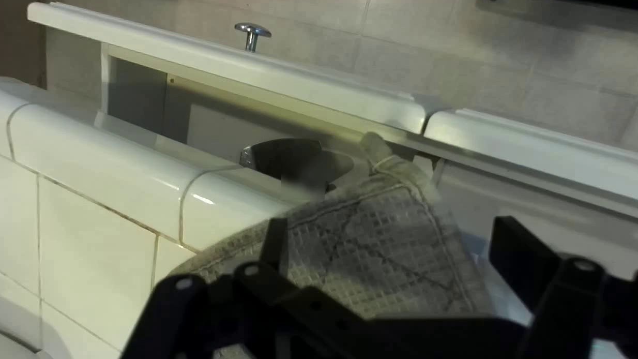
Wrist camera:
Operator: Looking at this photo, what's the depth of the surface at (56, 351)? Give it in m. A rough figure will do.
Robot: around 0.31 m
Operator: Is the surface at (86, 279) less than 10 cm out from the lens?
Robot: no
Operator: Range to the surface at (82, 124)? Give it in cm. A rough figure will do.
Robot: around 26 cm
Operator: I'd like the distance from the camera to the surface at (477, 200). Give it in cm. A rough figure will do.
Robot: around 31 cm
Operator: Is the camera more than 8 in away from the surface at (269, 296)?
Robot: no
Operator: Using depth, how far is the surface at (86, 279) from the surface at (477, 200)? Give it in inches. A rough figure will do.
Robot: around 12 in
